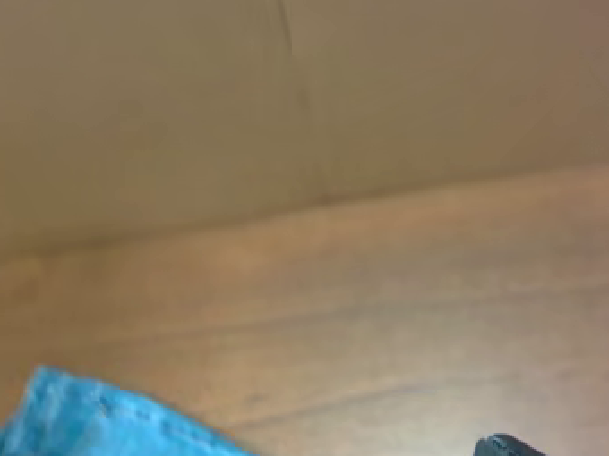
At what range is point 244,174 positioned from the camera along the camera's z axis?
0.717 m

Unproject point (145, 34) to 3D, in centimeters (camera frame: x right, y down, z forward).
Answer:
(-15.1, -18.4, 54.5)

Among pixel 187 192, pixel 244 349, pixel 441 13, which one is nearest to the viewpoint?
pixel 441 13

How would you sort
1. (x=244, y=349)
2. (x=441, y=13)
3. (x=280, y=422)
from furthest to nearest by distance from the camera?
(x=244, y=349) → (x=280, y=422) → (x=441, y=13)

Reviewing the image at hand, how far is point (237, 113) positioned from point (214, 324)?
25.8 centimetres

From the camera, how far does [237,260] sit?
76.0 cm

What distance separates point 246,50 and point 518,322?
396 millimetres

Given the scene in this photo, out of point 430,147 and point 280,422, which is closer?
point 280,422

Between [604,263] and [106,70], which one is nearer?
[106,70]

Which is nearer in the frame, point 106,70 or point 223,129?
point 106,70

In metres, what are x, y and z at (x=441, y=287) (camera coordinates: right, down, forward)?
(0.152, 0.067, 0.678)

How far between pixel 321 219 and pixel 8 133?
1.302ft

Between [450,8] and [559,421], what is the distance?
39.8cm

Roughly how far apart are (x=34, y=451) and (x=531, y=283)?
0.599 metres

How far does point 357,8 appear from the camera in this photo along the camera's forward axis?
0.547 m

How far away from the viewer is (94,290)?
0.780 meters

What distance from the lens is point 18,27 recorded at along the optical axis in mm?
523

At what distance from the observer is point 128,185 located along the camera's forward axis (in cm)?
71.5

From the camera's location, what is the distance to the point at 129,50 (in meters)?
0.558

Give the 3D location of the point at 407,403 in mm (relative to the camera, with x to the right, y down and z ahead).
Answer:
(104, 181, 607)

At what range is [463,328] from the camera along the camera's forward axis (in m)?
0.644

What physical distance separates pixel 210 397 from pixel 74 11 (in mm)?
429

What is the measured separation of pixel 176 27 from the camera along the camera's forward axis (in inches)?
21.41
